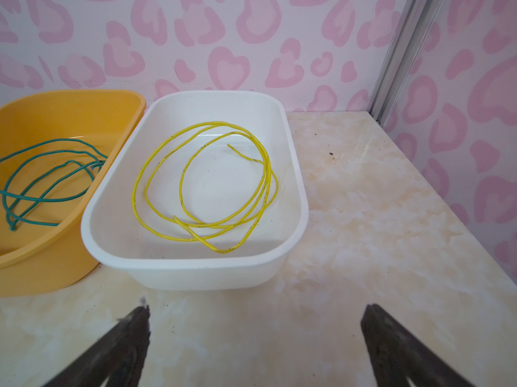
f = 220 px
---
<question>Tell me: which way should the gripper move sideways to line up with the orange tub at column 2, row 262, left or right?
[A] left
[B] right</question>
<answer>[A] left</answer>
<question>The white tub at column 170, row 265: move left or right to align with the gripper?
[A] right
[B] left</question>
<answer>[A] right</answer>
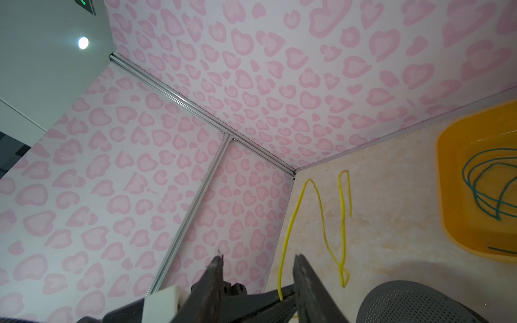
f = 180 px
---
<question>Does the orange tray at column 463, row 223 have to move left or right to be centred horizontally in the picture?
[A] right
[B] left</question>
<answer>[B] left</answer>
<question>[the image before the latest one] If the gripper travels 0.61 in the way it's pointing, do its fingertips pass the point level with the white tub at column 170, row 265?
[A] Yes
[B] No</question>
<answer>[B] No</answer>
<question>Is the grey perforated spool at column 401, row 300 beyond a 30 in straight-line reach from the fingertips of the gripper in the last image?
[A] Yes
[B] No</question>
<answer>[B] No</answer>
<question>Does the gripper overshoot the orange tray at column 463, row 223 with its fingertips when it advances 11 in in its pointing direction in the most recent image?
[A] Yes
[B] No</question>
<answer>[A] Yes</answer>
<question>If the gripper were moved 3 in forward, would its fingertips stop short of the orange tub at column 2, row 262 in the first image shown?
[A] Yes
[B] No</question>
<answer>[B] No</answer>
